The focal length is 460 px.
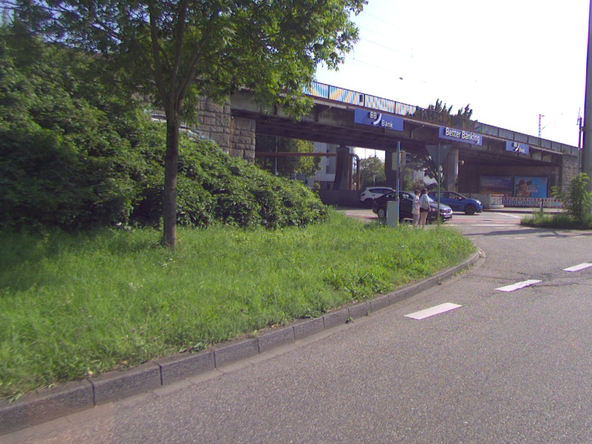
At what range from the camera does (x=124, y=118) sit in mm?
13945

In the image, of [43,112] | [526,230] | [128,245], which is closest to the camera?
[128,245]

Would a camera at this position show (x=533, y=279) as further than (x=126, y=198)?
No

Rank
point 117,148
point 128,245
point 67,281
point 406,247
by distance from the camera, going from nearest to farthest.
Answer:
point 67,281, point 128,245, point 406,247, point 117,148

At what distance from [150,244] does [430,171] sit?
6185cm

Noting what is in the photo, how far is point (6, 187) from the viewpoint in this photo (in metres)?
8.66

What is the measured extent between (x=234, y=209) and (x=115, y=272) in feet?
16.2

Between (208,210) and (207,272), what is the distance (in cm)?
452

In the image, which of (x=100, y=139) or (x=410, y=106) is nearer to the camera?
(x=100, y=139)

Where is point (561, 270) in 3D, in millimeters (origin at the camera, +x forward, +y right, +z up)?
(9010, 5346, -945)

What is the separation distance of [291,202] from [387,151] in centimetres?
2786

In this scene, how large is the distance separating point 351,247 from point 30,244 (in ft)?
18.9

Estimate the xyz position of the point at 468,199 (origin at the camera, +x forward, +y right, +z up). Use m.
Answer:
(29.15, 11.17, 1.38)

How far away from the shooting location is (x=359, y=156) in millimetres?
55019

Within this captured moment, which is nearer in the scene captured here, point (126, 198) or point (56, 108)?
point (126, 198)

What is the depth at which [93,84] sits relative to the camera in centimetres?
774

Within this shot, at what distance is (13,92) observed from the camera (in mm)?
11632

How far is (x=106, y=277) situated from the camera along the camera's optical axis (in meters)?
6.43

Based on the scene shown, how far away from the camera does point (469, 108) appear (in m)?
68.5

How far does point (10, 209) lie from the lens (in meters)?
8.29

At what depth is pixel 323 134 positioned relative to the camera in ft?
122

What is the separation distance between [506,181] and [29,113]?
5131 cm

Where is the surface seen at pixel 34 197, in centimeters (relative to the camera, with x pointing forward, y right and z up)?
(848, -458, 43)
